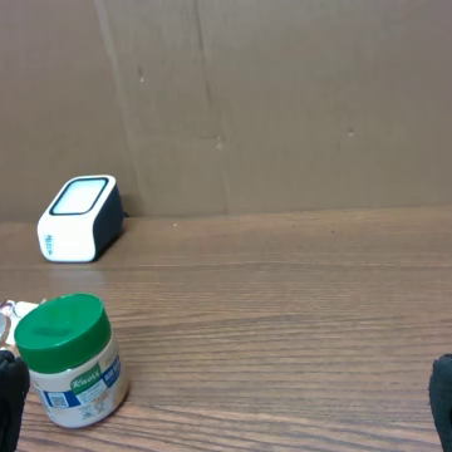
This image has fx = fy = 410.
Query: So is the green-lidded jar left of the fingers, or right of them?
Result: Left.
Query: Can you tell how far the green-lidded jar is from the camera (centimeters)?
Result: 29.0 cm.
